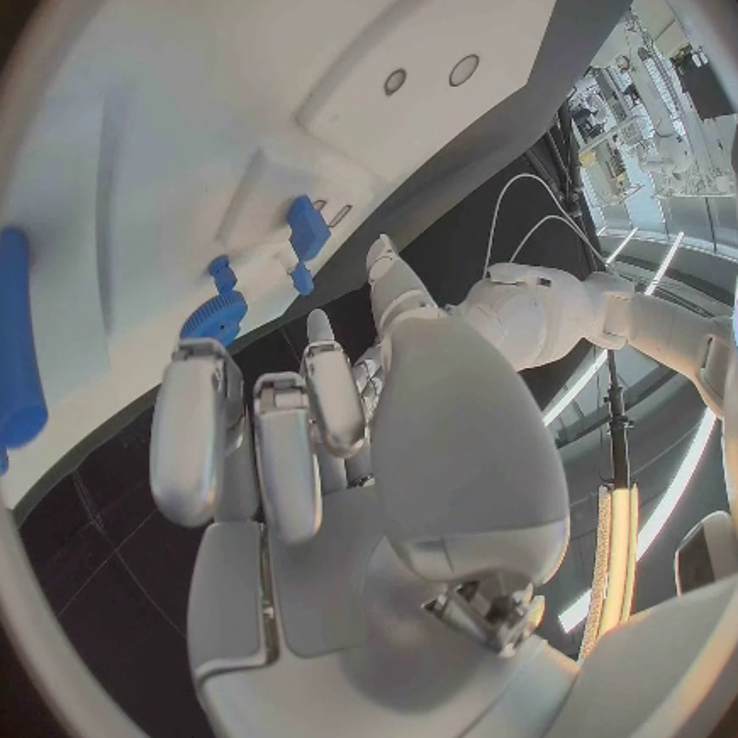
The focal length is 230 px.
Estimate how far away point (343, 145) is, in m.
0.101
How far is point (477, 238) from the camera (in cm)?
62.6
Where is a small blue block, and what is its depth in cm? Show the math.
Location: (309, 231)
Endpoints: (294, 205), (317, 252)
Apparent span = √((317 - 294)² + (252 - 205)²) = 52 px
True span ≈ 2.8 cm
Depth = focal length · true span / apparent span = 230 · 2.8 / 52 = 12.4 cm
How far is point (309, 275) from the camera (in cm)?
22.5
